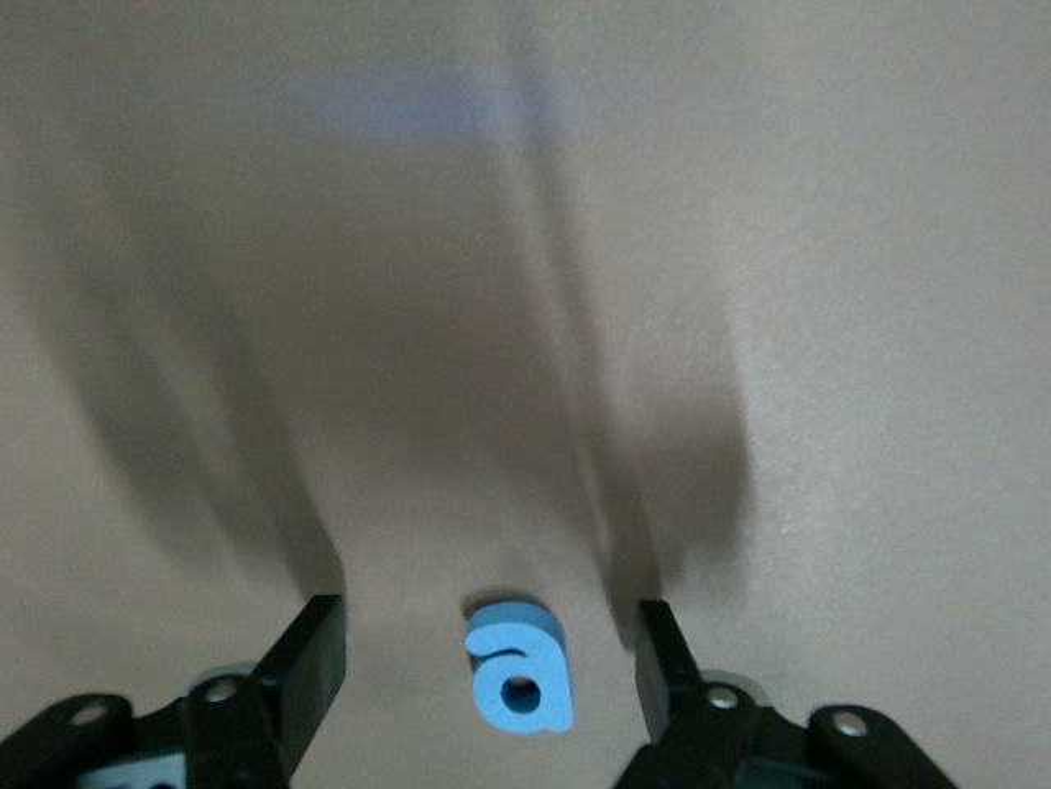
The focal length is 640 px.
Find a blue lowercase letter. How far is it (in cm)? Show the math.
Location: (518, 664)
Endpoints: (508, 598), (529, 733)
Size in pixels = √((529 - 508)² + (733 - 598)²) = 137 px
Physical size ≈ 3.4 cm
Depth = focal length · physical size / size in pixels = 640 · 3.4 / 137 = 15.9 cm
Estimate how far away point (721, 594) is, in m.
0.147
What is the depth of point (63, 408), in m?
0.146
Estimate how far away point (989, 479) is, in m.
0.134
